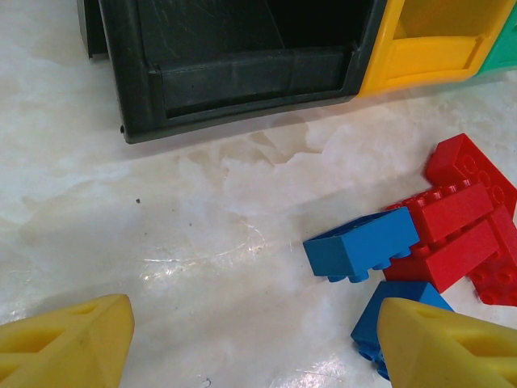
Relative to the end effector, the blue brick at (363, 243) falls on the right.
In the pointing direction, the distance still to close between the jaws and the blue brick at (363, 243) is 5.4 cm.
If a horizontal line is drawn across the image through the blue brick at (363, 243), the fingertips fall below it.
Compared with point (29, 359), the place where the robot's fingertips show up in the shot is higher.
